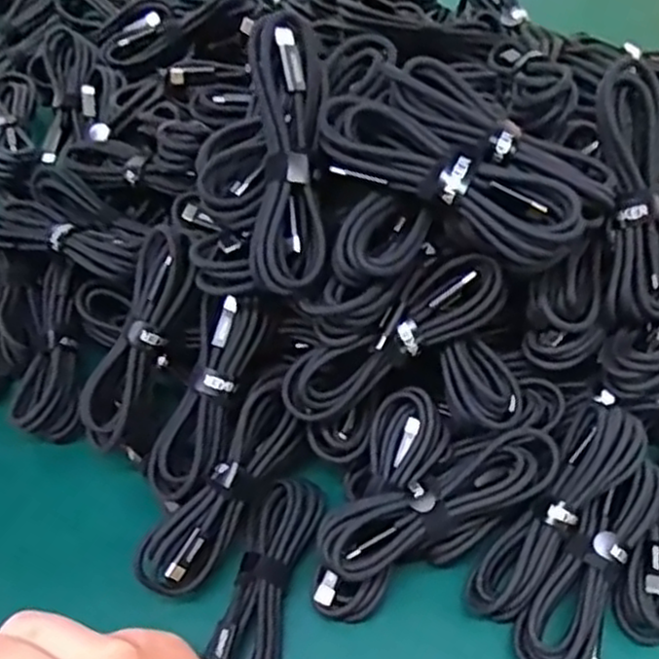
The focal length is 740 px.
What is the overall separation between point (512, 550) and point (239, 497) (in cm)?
13.2

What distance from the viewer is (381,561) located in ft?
1.056

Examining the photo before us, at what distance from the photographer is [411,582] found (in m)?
0.351

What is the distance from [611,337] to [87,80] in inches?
15.33

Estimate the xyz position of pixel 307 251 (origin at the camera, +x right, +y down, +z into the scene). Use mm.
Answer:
(-9, -33, 339)

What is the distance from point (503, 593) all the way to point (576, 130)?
23.2cm

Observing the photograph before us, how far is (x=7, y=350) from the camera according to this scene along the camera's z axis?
42.4 cm

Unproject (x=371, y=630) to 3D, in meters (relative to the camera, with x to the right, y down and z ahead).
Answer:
(0.021, 0.147, 0.344)

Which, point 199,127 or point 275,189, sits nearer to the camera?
point 275,189

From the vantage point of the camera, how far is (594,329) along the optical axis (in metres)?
0.360

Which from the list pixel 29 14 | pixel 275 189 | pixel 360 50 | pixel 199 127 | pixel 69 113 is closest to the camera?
pixel 275 189

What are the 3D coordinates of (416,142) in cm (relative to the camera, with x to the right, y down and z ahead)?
(3.8, -7.7, 32.3)

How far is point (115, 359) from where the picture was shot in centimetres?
36.7

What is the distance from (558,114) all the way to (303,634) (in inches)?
10.93

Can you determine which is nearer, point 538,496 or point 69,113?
point 538,496

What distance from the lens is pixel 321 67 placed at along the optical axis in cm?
33.9

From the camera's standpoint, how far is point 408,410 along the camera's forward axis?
363 mm

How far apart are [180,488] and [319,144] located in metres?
0.171

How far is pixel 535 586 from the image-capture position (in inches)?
12.85

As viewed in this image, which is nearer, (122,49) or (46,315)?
(46,315)

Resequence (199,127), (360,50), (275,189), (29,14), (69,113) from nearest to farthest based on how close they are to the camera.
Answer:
(275,189) < (360,50) < (199,127) < (69,113) < (29,14)

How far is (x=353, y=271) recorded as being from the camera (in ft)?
1.074

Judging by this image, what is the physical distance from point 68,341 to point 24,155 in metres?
0.163
